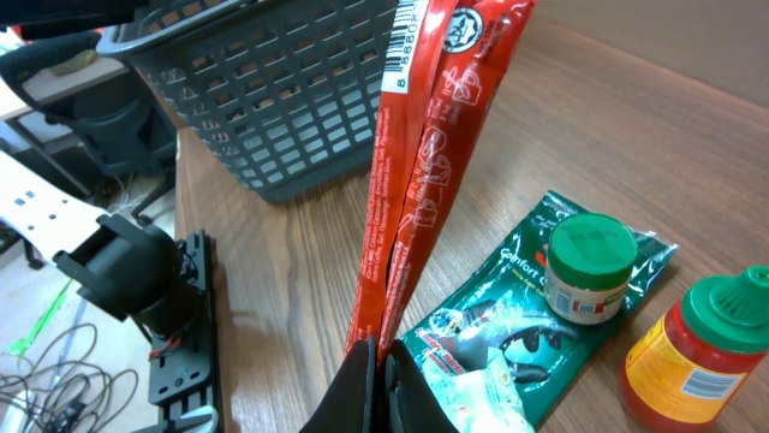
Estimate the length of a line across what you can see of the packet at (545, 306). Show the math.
Actual size ≈ 12.9 cm
Edge pixels: (489, 259), (596, 349)
Size in pixels = √((596 - 489)² + (349 - 259)²) = 140 px
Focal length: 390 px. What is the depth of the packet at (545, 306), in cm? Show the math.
Depth = focal length · actual size / size in pixels = 390 · 12.9 / 140 = 35.9 cm
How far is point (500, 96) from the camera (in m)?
0.646
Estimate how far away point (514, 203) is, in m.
0.486
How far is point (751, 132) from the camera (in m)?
0.470
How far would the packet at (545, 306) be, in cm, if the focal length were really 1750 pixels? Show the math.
Depth = focal length · actual size / size in pixels = 1750 · 12.9 / 140 = 161.2 cm
